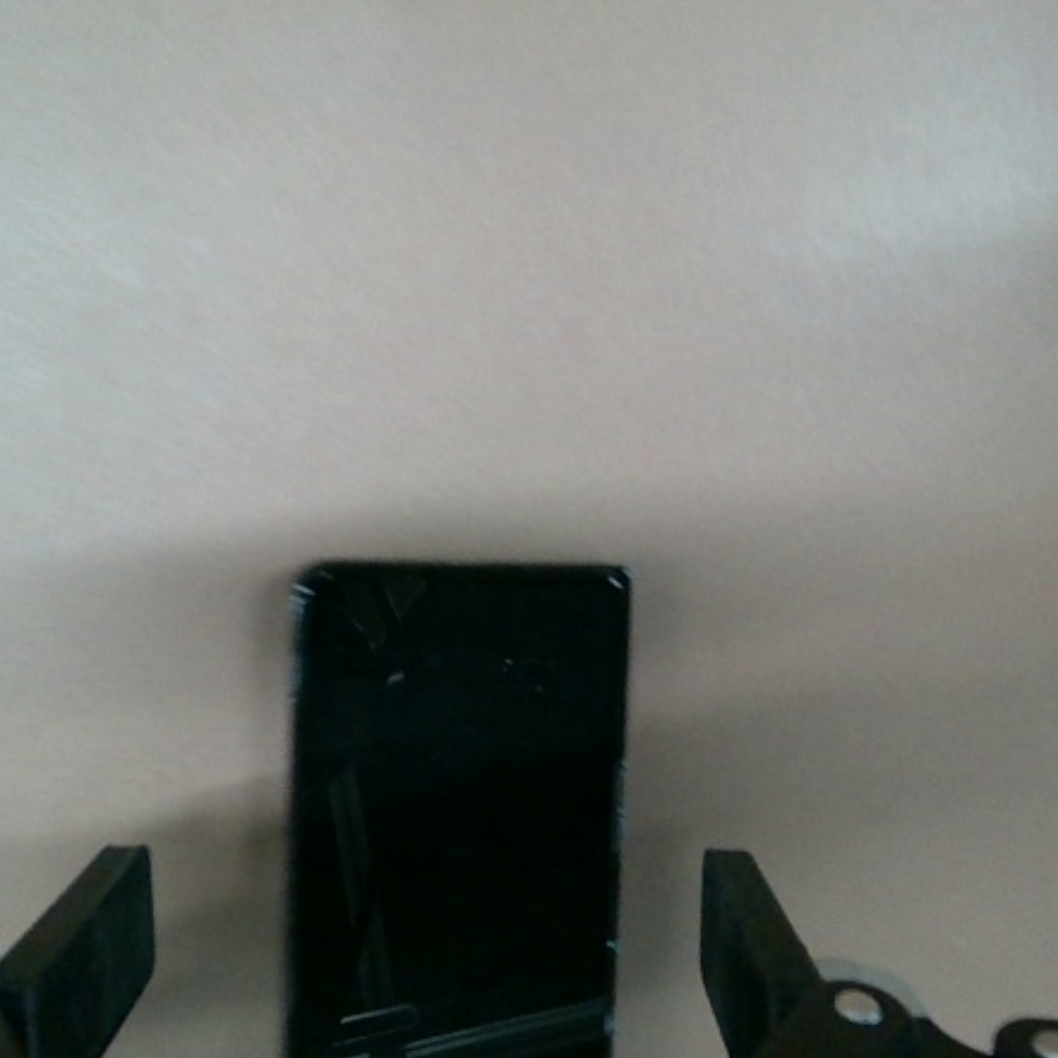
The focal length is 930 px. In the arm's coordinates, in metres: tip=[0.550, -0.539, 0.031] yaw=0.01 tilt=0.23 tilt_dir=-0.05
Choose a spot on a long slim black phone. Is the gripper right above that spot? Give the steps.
Long slim black phone: pixel (459, 824)
Going straight down, the gripper lands at: (418, 843)
Offset right in the picture: about 0.008 m
Offset up in the picture: about 0.003 m
Picture right, in the arm's axes = (cos(yaw), sin(yaw)) = (cos(0.01), sin(0.01)) = (1.000, 0.010)
Picture up, in the arm's axes = (-sin(yaw), cos(yaw)) = (-0.010, 1.000)
Move = offset right * picture right + offset up * picture up = 0.008 * (1.000, 0.010) + 0.003 * (-0.010, 1.000) = (0.008, 0.003) m
Goal = tip + move = (0.550, -0.539) + (0.008, 0.003) = (0.558, -0.536) m
Distance to move = sqrt(0.008^2 + 0.003^2) = 0.009 m
Lined up (within 0.02 m)? 0.009 < 0.02, so yes
